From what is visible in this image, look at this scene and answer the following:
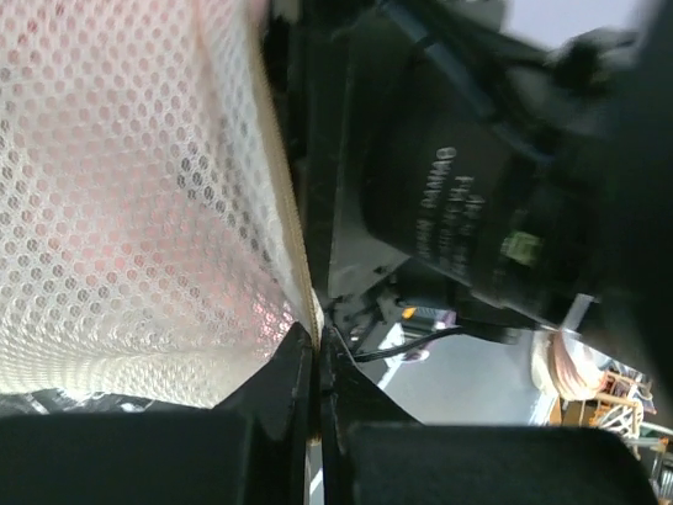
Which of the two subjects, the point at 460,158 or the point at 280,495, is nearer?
the point at 280,495

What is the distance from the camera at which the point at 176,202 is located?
4.65 inches

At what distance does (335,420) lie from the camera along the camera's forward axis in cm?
7.5

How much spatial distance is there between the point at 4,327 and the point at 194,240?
5.5cm

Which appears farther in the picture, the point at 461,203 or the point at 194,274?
the point at 194,274

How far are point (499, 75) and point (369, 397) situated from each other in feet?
0.236

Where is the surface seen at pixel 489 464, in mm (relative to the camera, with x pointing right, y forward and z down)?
(11, 33, 15)

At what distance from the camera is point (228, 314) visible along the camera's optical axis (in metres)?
0.128

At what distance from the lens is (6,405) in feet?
0.719

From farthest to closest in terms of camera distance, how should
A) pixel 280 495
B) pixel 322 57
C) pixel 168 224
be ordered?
pixel 168 224 → pixel 322 57 → pixel 280 495

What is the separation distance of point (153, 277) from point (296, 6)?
0.073m

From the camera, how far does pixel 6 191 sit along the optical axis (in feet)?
0.365

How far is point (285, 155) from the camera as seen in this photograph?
11.4cm

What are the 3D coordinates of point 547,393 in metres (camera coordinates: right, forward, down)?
(0.355, 0.803, 0.238)

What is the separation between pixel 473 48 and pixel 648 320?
0.068 metres

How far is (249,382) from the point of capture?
0.310 feet

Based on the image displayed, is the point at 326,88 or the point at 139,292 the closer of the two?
the point at 326,88

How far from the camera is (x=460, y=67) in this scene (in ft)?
0.348

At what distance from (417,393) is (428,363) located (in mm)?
35

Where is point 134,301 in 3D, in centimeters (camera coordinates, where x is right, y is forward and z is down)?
(-5.3, 12.5, 1.3)

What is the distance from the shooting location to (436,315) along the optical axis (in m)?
0.513

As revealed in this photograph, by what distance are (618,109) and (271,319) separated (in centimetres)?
9.1

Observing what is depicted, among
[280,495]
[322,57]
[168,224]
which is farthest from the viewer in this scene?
[168,224]
